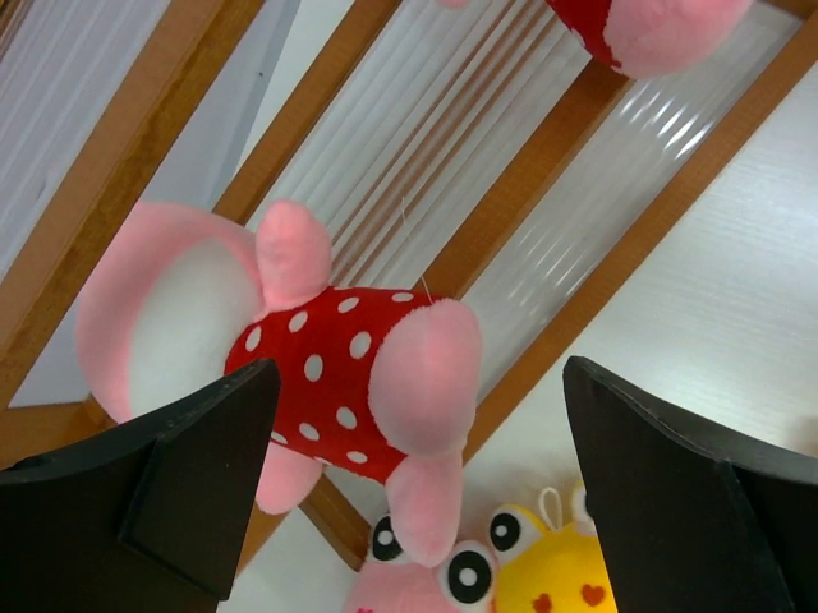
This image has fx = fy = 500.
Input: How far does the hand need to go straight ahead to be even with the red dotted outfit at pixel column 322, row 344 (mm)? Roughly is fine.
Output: 16mm
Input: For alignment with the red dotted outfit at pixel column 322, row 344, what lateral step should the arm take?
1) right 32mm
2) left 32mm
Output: 2)
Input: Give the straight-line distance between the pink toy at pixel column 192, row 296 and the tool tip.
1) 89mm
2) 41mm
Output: 1)
